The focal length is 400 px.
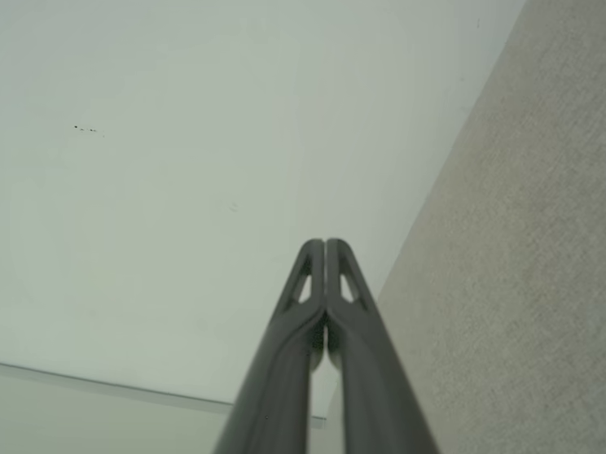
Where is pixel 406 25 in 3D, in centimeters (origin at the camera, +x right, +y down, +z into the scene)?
(13.5, -26.2, 50.8)

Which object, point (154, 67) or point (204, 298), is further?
point (204, 298)

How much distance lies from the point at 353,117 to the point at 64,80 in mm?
435

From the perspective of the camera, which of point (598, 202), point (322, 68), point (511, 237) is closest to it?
point (598, 202)

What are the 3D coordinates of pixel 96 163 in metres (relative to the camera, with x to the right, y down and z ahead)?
(-0.345, -0.108, 0.682)

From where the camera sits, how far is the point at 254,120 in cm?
60.7

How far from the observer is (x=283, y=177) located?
0.661 meters

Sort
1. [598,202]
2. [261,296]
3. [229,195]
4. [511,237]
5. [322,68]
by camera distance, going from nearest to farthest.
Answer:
[598,202]
[511,237]
[322,68]
[229,195]
[261,296]

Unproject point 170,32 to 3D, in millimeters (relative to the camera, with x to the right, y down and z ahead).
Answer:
(-180, -265, 549)

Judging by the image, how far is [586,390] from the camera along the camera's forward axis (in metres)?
0.173

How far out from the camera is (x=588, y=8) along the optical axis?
22.7cm

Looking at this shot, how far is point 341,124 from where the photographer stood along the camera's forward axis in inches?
23.52

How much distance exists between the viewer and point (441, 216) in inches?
15.15

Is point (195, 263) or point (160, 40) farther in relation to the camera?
point (195, 263)

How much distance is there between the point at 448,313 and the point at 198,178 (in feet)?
1.599

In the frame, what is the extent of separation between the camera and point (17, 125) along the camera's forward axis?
0.655m

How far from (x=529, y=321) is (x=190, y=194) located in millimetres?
589

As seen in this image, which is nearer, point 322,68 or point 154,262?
point 322,68

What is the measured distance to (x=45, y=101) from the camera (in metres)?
0.628

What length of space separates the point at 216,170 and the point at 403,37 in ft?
1.145

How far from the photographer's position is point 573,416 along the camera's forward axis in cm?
17.6

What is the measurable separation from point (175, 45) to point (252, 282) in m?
0.449

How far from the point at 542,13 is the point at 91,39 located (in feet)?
1.842
